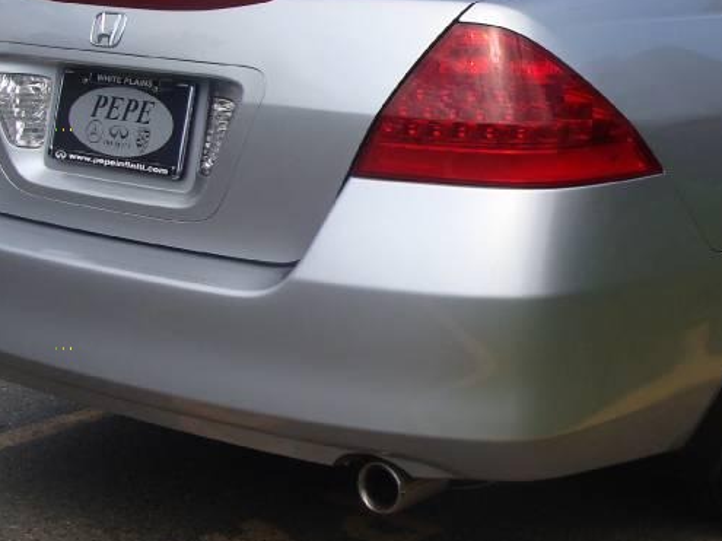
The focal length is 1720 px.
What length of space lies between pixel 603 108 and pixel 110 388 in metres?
1.10

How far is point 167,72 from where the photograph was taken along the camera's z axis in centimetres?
332

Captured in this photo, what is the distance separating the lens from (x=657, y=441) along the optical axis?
132 inches

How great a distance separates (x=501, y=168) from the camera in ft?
9.88

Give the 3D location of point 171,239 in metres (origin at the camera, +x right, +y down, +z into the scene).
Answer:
(-0.36, -0.06, 3.33)

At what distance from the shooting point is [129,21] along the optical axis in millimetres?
3406

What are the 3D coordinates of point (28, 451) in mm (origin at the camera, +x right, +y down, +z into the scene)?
(-833, 453, 4448)

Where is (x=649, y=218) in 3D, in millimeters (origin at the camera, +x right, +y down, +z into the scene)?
(533, -96, 3149)

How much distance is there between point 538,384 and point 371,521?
107 cm

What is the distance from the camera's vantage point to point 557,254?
9.85 feet

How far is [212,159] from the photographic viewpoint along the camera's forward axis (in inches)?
129

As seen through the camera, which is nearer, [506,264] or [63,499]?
[506,264]

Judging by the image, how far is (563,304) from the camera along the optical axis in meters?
3.01

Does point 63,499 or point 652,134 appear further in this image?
point 63,499

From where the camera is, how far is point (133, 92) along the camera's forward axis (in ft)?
11.1

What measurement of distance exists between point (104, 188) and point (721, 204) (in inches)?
47.8

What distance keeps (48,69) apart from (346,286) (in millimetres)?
894

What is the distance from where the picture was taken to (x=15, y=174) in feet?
11.7

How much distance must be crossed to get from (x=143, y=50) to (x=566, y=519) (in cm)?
149

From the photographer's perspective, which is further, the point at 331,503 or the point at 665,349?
the point at 331,503

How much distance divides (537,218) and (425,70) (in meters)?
0.34
